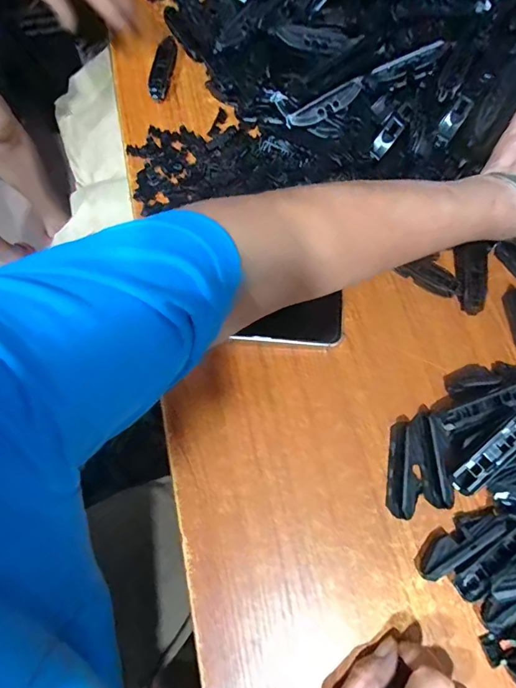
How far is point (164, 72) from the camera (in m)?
0.46
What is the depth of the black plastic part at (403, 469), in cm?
33.9
